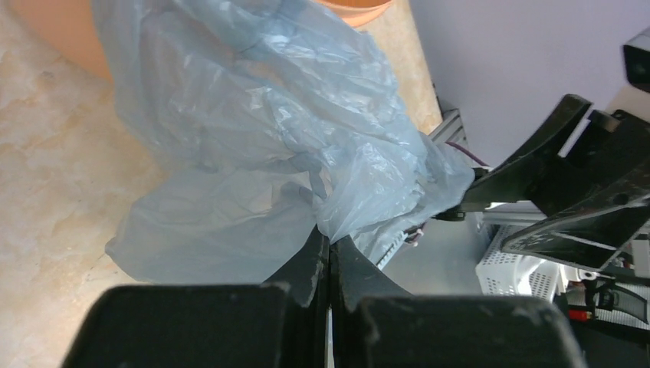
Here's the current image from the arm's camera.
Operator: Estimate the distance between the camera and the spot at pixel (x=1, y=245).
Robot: 250mm
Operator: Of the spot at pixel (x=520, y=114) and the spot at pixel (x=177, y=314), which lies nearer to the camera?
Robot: The spot at pixel (x=177, y=314)
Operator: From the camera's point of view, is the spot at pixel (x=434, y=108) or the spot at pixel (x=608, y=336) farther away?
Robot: The spot at pixel (x=608, y=336)
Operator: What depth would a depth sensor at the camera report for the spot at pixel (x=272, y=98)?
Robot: 159mm
